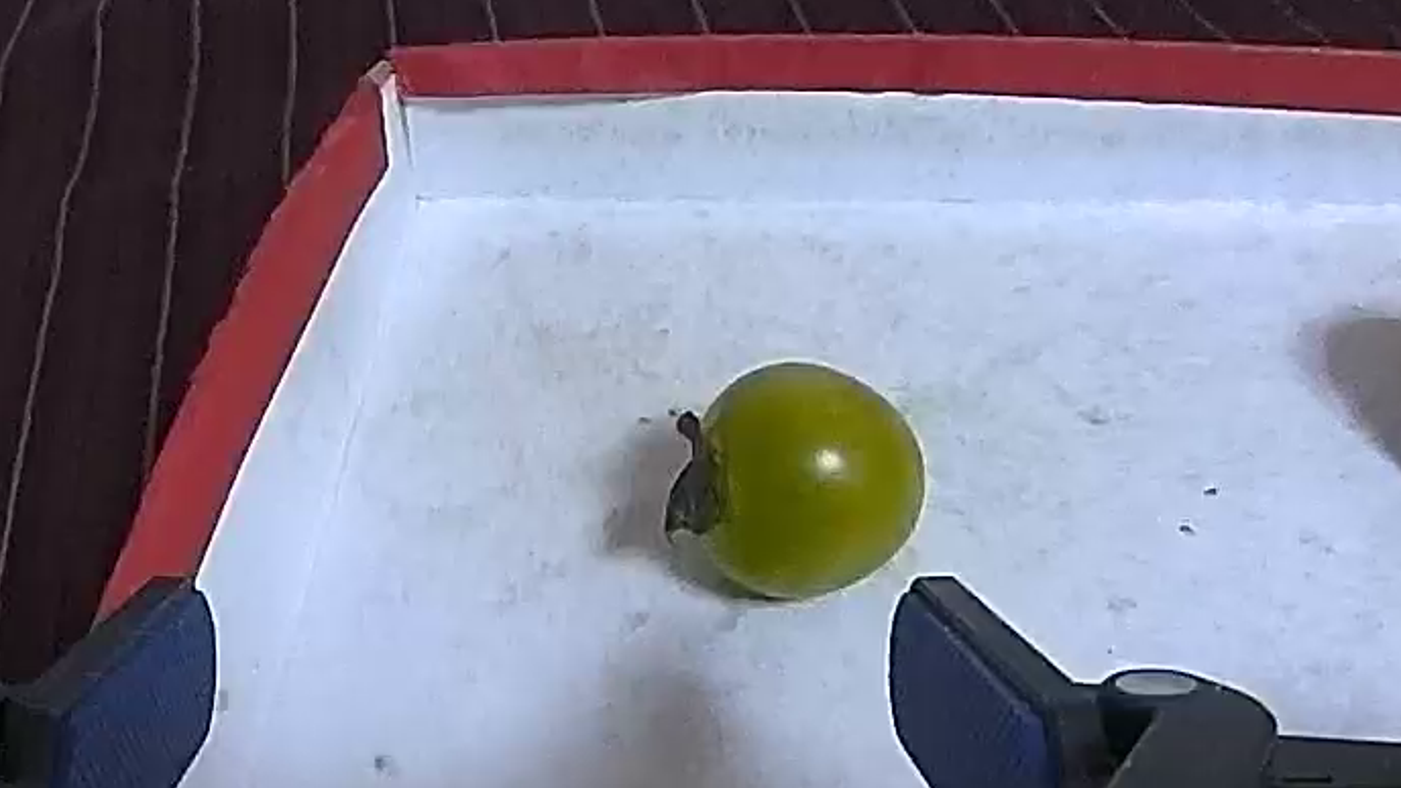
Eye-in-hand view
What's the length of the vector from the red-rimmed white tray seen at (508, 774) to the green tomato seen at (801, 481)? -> 5.7 cm
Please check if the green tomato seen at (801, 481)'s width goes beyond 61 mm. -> no
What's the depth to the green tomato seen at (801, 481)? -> 20.6 cm
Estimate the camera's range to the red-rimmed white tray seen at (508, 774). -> 20.1 cm
